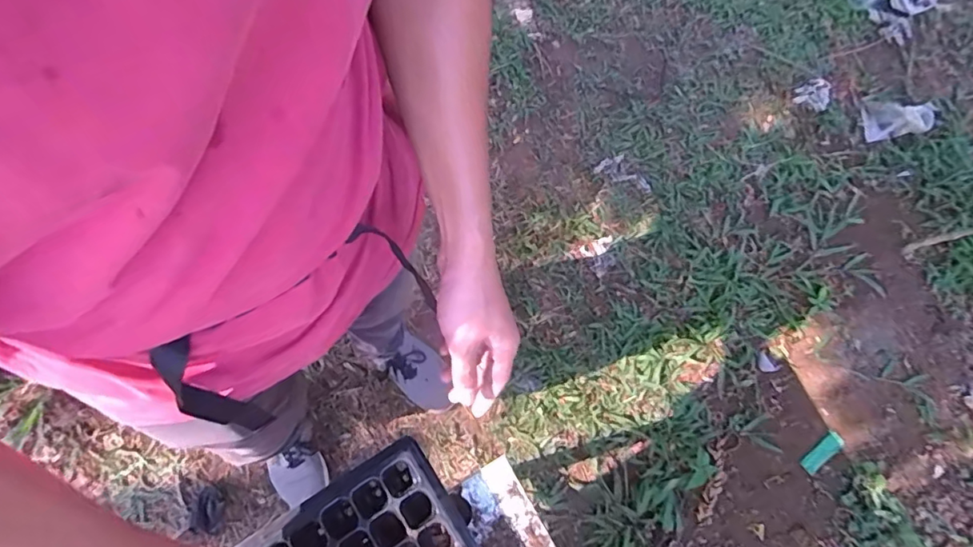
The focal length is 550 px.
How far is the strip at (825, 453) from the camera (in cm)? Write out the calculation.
Edge pixels: (805, 470), (840, 436)
Physical size: about 9.9 cm
Size in the image = sqrt((840 - 805)^2 + (470 - 436)^2) = 49 px
Distance = focal length * physical size / size in the image = 550 * 9.9 / 49 = 111.1 cm
